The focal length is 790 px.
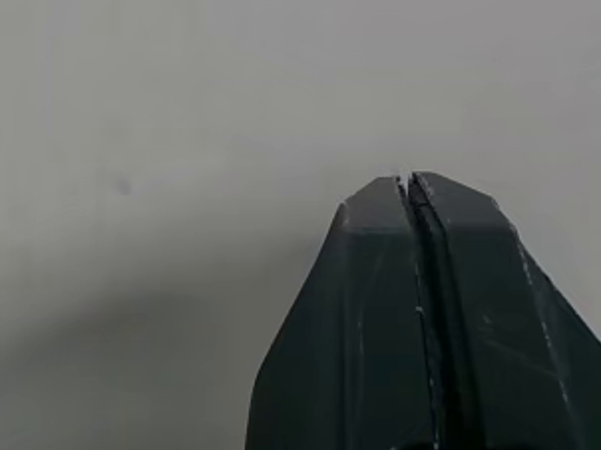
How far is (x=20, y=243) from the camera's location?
0.484 feet

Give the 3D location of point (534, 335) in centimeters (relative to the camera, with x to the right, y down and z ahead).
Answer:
(1.9, 0.9, 6.5)

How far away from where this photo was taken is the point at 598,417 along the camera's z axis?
61 mm

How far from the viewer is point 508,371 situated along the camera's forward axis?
0.062 m

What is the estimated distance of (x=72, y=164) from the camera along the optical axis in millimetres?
160

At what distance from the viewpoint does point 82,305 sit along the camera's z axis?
137 millimetres

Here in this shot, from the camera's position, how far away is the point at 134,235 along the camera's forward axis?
0.147 meters

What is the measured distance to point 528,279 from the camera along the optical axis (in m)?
0.070

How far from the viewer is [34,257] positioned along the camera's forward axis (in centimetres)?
14.5

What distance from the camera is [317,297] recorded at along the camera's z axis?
0.071 m
